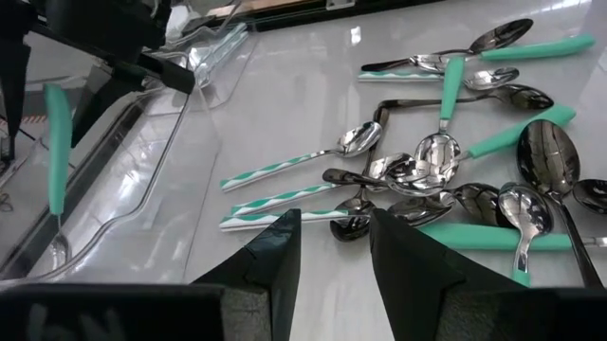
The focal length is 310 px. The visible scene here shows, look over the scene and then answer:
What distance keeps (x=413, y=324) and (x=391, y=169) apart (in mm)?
199

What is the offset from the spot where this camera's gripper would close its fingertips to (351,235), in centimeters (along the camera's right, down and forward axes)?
(2.6, 3.1, 13.7)

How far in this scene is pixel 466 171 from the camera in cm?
27.9

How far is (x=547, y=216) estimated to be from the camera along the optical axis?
22.4 centimetres

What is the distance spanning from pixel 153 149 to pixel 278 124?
17.1 centimetres

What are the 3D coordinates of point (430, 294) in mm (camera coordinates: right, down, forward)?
(26, 26, 64)

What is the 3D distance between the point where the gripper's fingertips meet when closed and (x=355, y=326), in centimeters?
14.0

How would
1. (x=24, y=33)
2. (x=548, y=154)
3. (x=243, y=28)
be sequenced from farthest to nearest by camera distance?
(x=243, y=28) → (x=548, y=154) → (x=24, y=33)

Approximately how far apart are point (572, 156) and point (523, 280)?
11.3cm

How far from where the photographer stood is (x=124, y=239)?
12.29 inches

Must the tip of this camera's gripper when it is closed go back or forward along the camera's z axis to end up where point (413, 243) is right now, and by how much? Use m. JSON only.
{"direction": "back", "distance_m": 0.033}

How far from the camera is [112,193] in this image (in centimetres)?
36.3

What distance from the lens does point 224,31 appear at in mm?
584

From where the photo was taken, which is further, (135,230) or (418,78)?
(418,78)

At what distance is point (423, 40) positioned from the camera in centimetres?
44.3

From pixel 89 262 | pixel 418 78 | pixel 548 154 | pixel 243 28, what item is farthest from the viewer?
pixel 243 28

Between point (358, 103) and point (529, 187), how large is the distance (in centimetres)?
20.0

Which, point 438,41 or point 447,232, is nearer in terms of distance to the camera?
point 447,232

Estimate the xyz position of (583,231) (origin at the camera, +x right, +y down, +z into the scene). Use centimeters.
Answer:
(19.9, 4.2, 21.8)

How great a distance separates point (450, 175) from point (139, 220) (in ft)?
1.026

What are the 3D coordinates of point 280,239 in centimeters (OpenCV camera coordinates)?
(-0.7, 1.7, 8.0)

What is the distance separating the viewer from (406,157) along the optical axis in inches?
11.05

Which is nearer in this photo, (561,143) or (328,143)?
(561,143)

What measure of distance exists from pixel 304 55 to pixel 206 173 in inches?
10.12

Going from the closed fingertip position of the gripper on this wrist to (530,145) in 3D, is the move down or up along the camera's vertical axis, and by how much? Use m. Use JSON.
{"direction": "up", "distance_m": 0.042}

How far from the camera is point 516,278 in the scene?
208mm

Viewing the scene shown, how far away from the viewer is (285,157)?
34.3 cm
